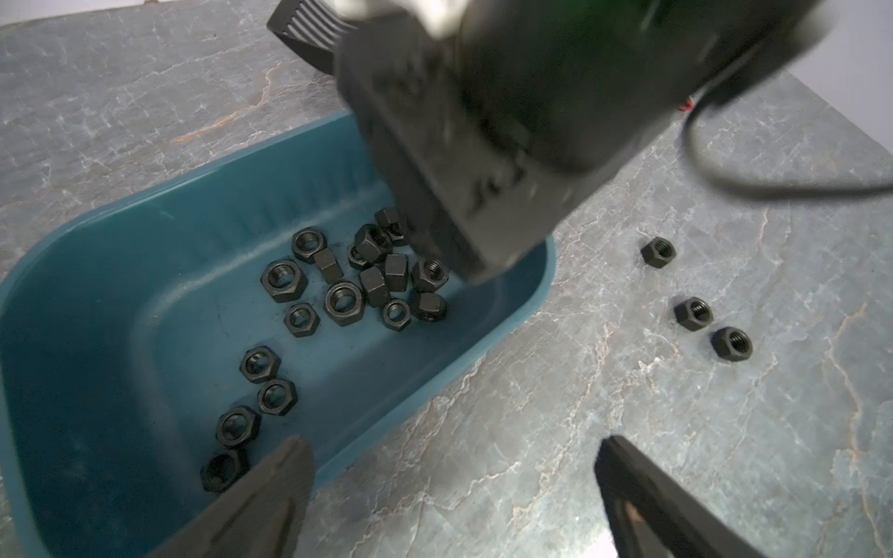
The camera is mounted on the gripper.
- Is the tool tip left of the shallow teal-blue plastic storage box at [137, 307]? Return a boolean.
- false
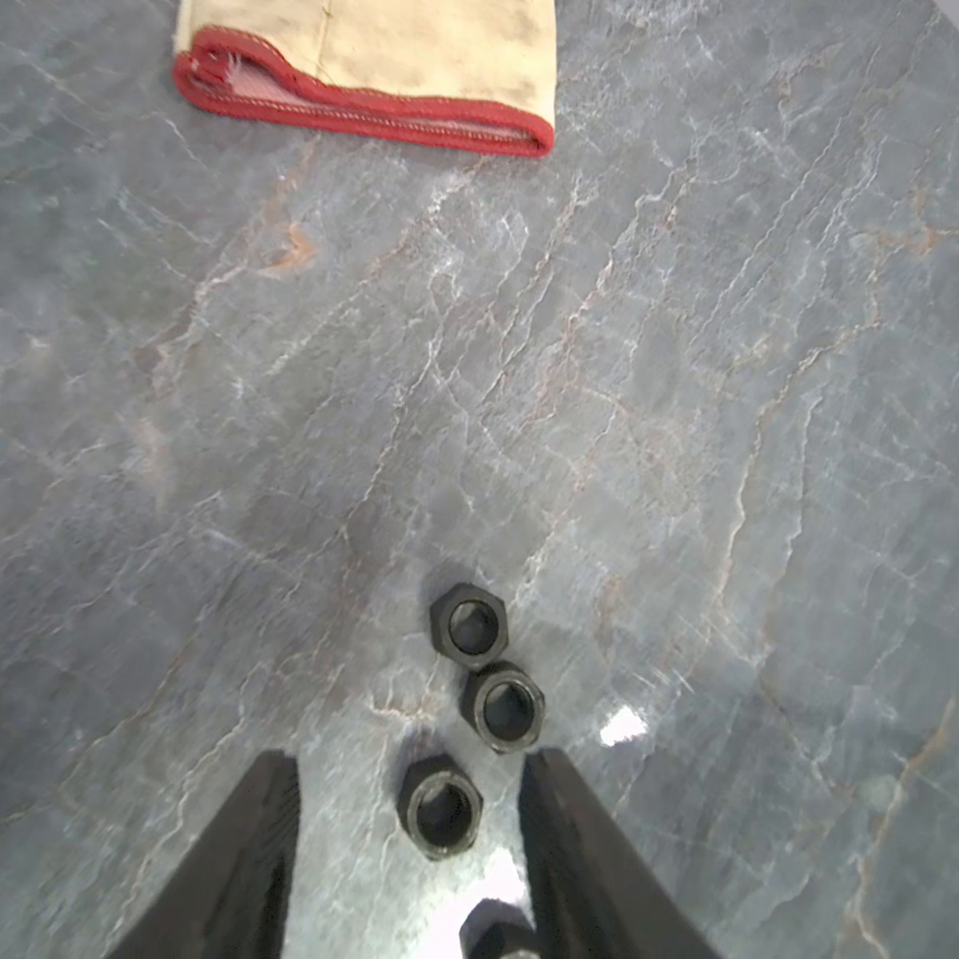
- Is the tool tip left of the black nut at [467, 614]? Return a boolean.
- true
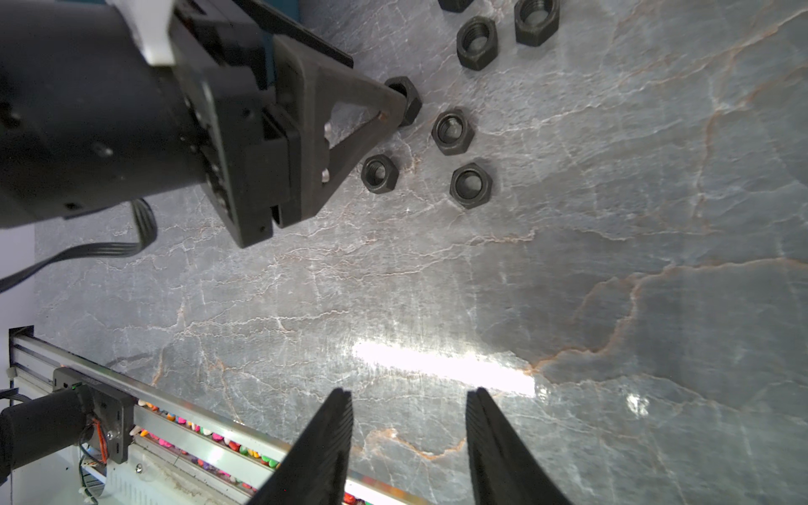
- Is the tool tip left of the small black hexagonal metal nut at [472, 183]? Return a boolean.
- true
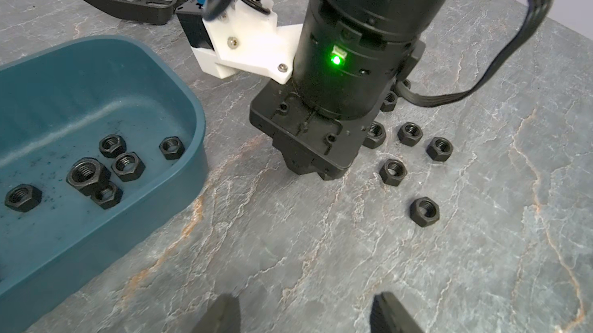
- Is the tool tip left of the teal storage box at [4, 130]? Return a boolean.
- false
